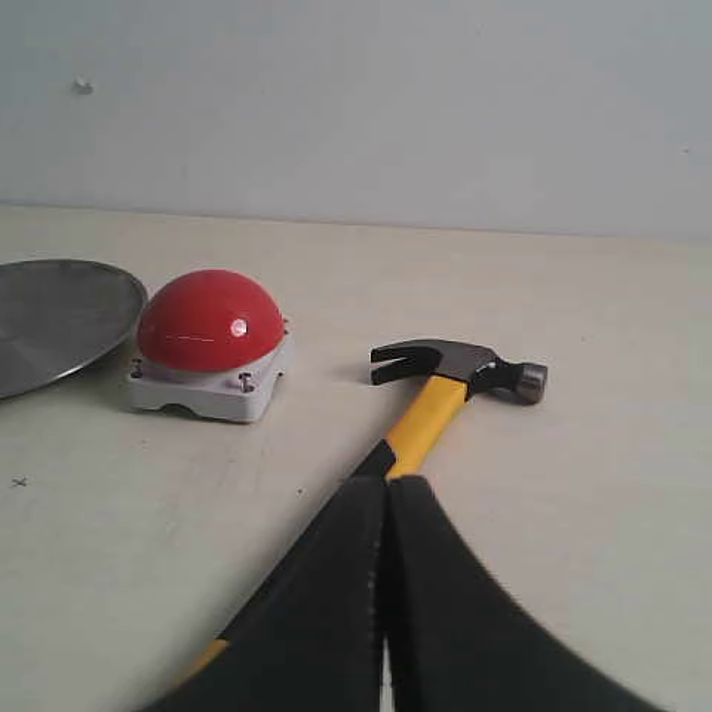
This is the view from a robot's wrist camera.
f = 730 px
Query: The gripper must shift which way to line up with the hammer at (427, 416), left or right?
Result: Right.
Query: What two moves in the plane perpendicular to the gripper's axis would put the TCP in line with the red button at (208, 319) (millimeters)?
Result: Left 98mm / down 72mm.
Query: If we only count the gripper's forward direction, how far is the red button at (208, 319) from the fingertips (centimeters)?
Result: 30.7cm.
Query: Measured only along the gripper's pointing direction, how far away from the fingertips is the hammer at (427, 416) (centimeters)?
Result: 25.6cm.
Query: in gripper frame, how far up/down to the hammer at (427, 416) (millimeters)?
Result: Down 110mm.
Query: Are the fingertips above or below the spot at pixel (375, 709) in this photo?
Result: Above.
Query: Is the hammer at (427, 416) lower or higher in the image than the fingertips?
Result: Higher.
